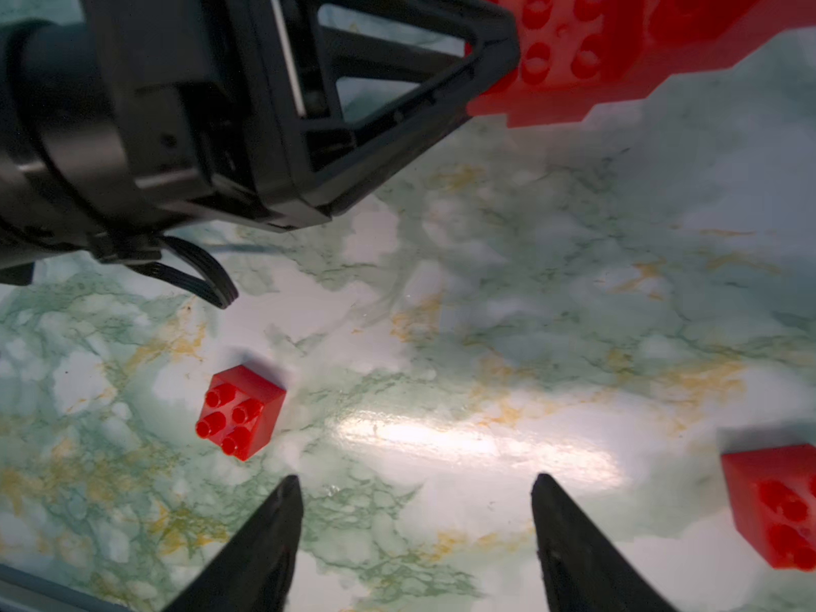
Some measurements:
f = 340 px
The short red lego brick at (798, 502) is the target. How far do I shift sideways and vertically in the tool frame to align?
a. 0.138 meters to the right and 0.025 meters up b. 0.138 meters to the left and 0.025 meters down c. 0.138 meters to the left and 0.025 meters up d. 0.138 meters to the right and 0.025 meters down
d
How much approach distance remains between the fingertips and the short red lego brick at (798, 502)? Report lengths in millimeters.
16 millimeters
